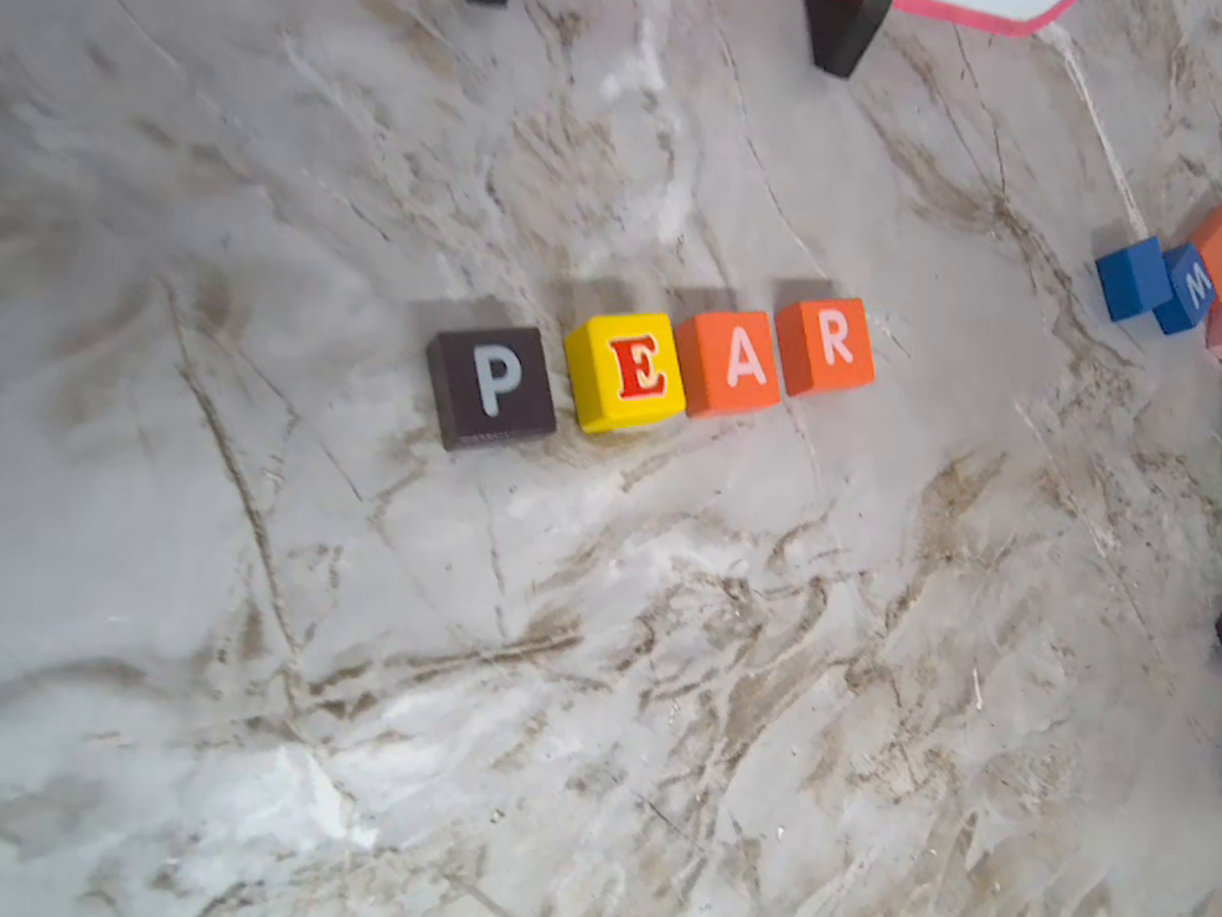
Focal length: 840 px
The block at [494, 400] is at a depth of 23 centimeters.
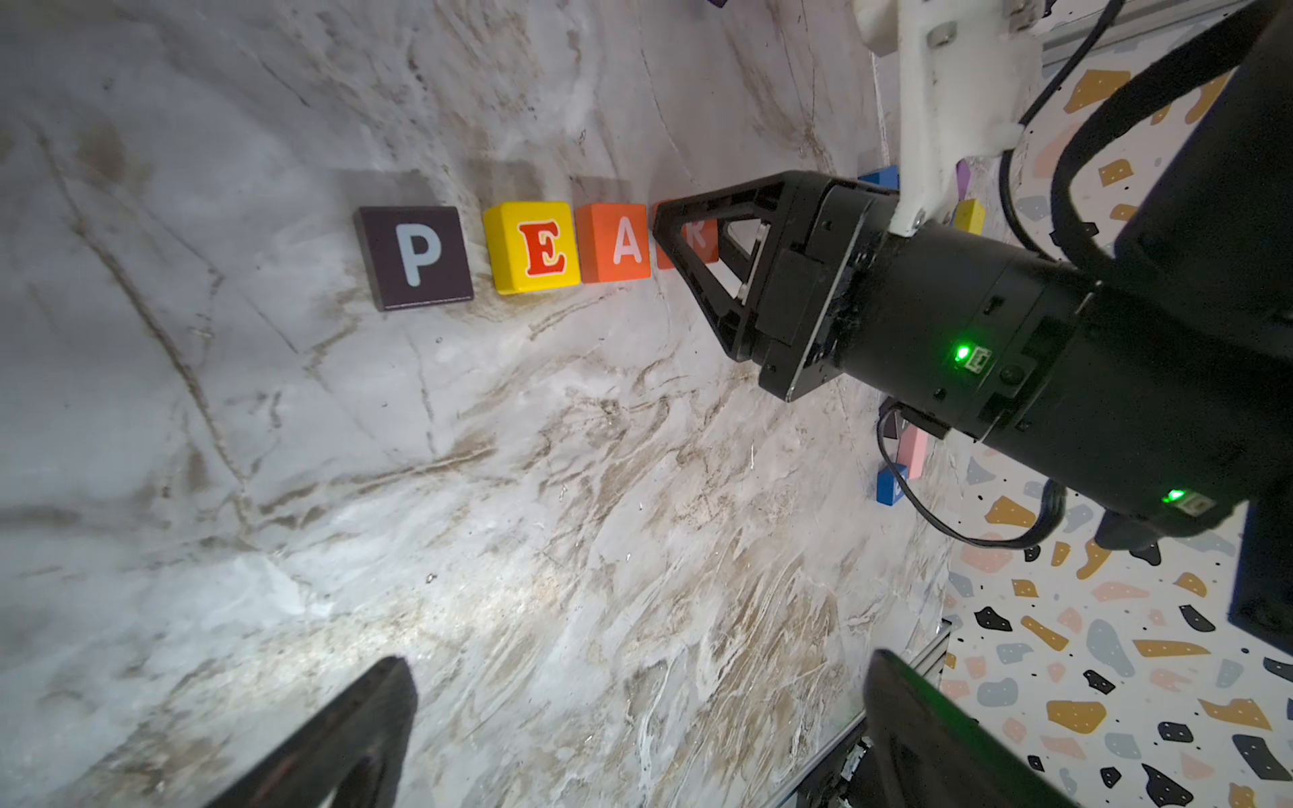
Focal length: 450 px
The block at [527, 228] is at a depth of 16 centimeters.
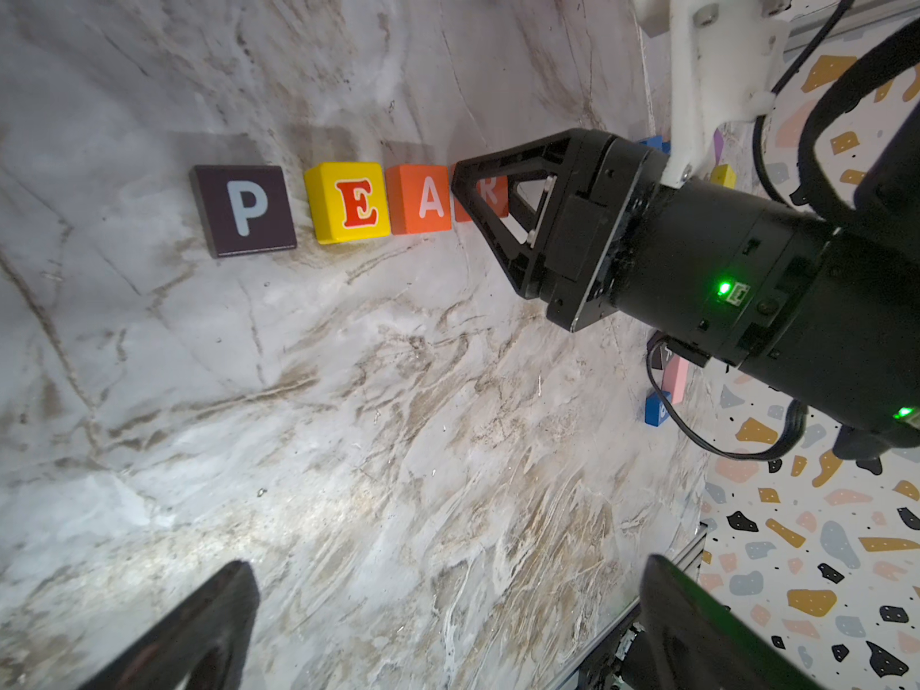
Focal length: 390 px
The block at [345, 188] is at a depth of 16 centimeters.
